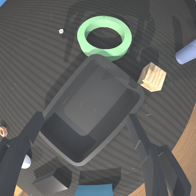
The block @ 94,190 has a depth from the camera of 15.4 cm.
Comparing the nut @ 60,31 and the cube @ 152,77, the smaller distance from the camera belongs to the cube.
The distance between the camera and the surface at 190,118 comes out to 92.8 cm.
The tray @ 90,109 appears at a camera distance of 17.6 cm.
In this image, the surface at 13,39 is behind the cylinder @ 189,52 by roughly 6.1 cm.
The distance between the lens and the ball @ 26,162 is 15.2 cm.
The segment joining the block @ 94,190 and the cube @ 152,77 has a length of 25.5 cm.
